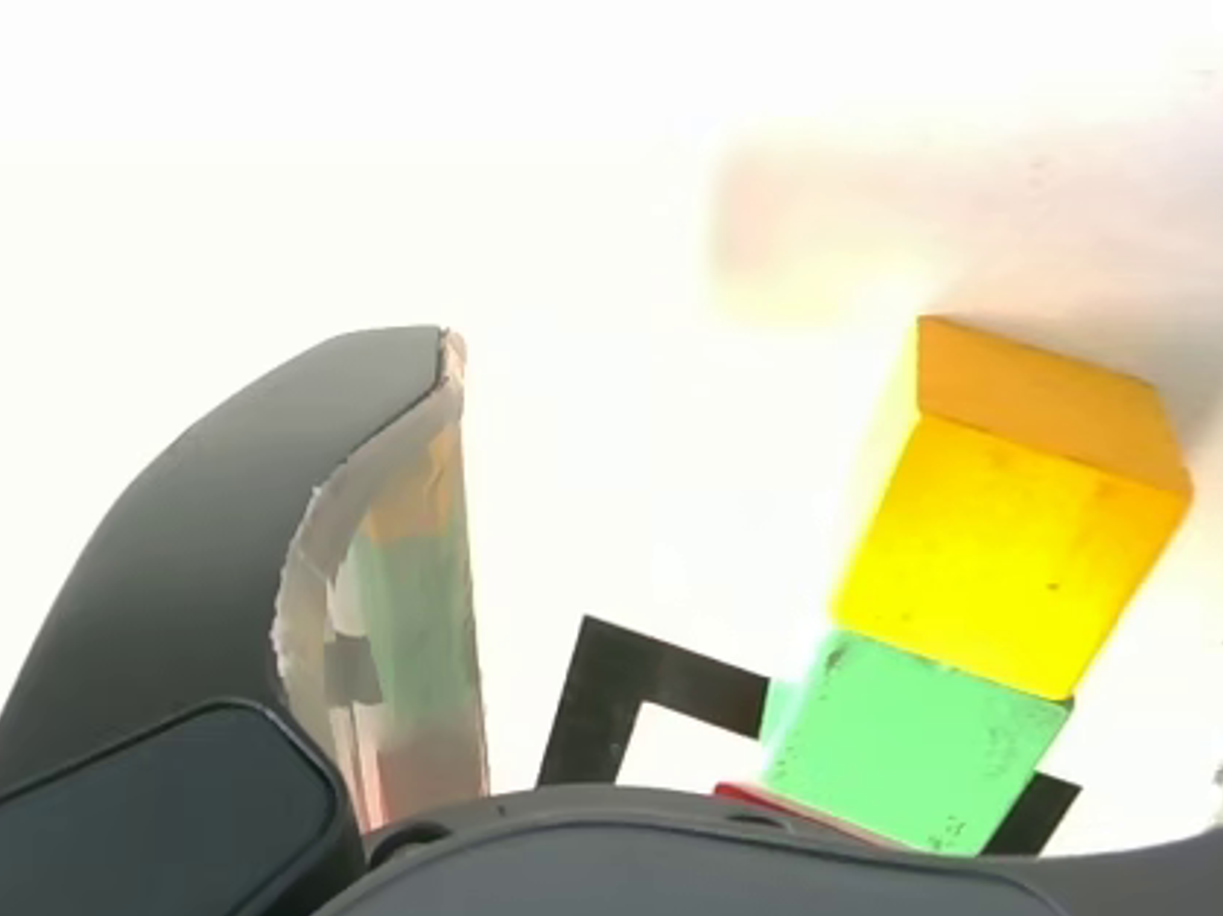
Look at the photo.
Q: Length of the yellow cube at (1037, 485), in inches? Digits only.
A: 2.1
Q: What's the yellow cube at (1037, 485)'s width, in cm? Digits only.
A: 3.8
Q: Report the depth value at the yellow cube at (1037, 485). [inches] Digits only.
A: 6.4
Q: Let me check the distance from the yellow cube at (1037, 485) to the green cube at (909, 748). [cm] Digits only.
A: 5.5
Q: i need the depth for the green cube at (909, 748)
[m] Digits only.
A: 0.193
